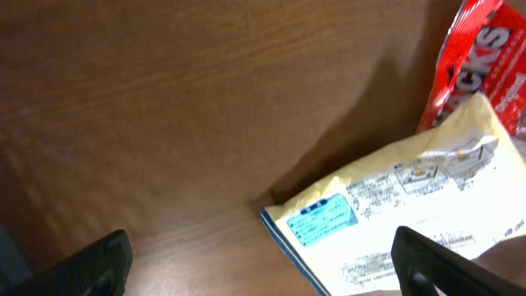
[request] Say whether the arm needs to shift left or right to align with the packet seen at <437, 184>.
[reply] right
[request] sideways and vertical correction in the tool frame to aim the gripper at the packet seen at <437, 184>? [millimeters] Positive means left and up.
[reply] -138, -45
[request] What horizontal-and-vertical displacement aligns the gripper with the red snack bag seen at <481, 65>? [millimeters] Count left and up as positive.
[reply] -178, 38
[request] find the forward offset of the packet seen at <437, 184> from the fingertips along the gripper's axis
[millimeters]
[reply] 105
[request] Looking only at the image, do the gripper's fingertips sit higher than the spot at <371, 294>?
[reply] yes
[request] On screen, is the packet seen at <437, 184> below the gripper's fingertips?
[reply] no
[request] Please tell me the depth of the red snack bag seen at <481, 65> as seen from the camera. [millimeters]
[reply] 215
